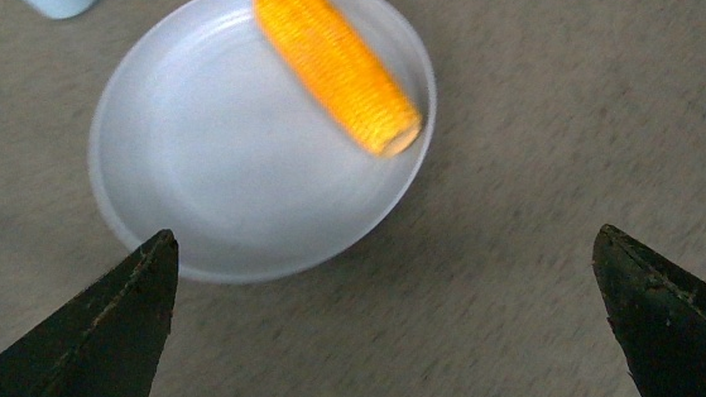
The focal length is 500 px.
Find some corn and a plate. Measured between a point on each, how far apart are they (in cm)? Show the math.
Corn: at (307, 30), depth ~ 32.0 cm
Plate: at (214, 148), depth ~ 33.9 cm
Gap in the image plane ~ 9.9 cm
Depth gap = 33.9 - 32.0 = 1.9 cm
Total distance = sqrt(gap in the image plane**2 + depth gap**2) = sqrt(9.9**2 + 1.9**2) = 10.1 cm
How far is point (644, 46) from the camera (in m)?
0.337
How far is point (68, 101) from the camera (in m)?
0.388
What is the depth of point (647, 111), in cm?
31.2
